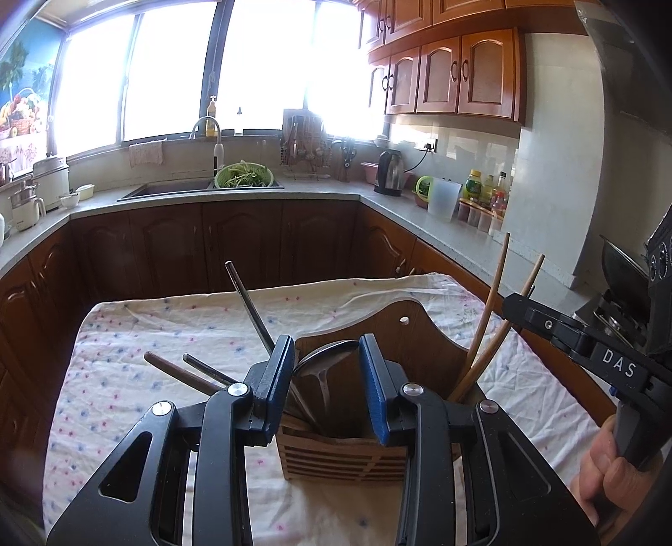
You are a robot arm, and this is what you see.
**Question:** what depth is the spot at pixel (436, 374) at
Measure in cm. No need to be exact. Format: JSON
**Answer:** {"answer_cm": 18}

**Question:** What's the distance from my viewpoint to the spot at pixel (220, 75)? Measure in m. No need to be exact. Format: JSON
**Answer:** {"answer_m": 1.23}

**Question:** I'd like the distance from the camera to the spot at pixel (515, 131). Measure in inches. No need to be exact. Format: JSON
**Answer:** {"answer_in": 27}

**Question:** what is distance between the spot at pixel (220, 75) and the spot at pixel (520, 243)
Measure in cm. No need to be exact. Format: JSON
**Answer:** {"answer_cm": 190}

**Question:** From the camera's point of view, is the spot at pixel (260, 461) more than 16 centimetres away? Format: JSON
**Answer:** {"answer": true}

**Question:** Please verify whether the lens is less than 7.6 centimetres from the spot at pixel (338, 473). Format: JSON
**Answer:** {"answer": false}

